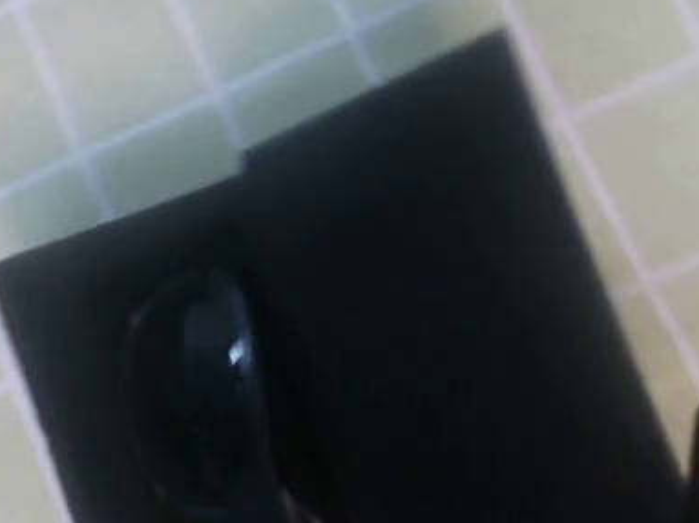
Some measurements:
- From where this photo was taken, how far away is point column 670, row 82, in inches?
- 11.8 inches
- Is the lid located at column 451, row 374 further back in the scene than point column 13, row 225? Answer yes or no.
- No
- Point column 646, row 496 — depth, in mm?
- 230 millimetres
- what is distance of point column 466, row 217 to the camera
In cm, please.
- 24.0 centimetres
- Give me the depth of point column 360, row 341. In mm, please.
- 243 millimetres
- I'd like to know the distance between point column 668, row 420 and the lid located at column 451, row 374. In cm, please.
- 7.8 centimetres
